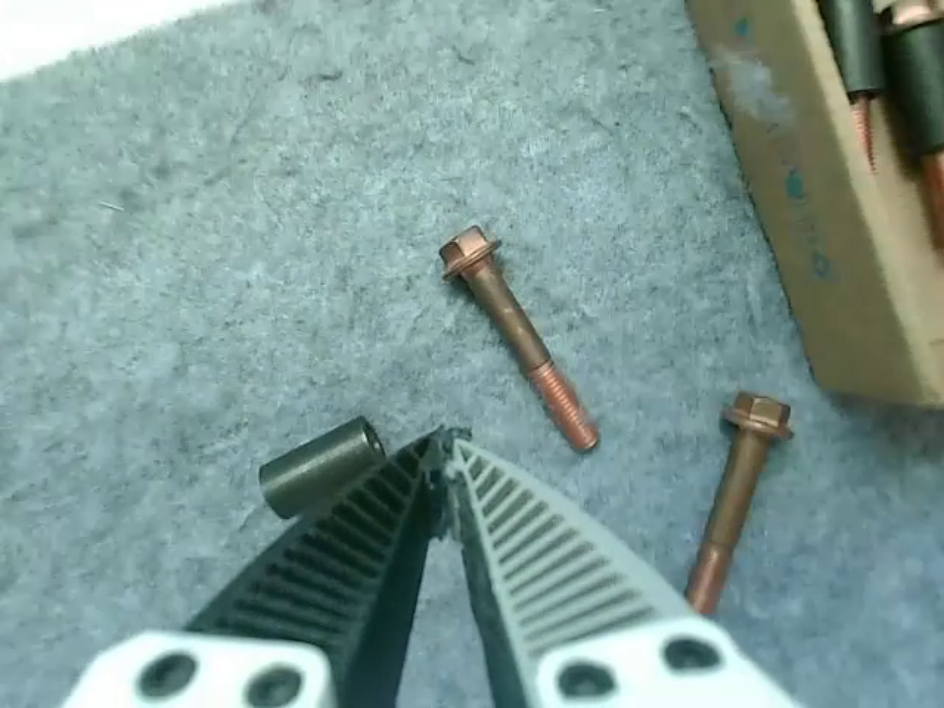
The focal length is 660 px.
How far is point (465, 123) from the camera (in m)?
0.21
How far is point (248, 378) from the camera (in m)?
0.21
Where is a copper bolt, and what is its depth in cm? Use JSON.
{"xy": [466, 254], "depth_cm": 19.3}
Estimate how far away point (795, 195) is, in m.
0.18
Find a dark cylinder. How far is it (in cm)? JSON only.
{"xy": [303, 480], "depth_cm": 19.2}
